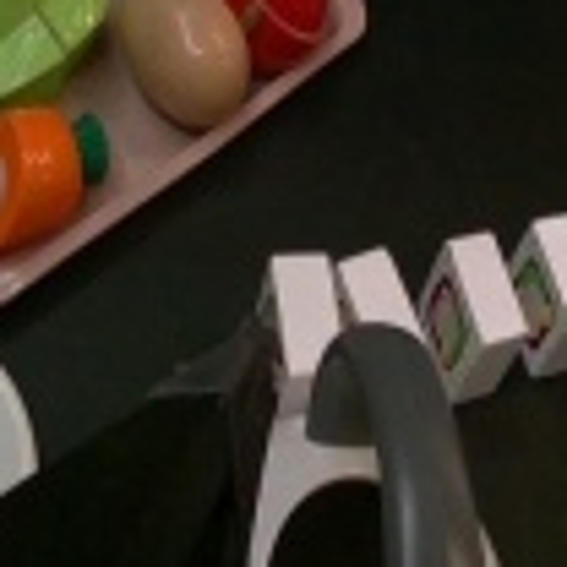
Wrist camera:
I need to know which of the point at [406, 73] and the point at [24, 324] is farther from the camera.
My answer is the point at [406, 73].
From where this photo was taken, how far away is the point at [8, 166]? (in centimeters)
It's 28.3 cm away.
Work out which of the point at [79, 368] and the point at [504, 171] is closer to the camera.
Should be the point at [79, 368].
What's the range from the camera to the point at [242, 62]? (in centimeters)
Approximately 32.1 cm.
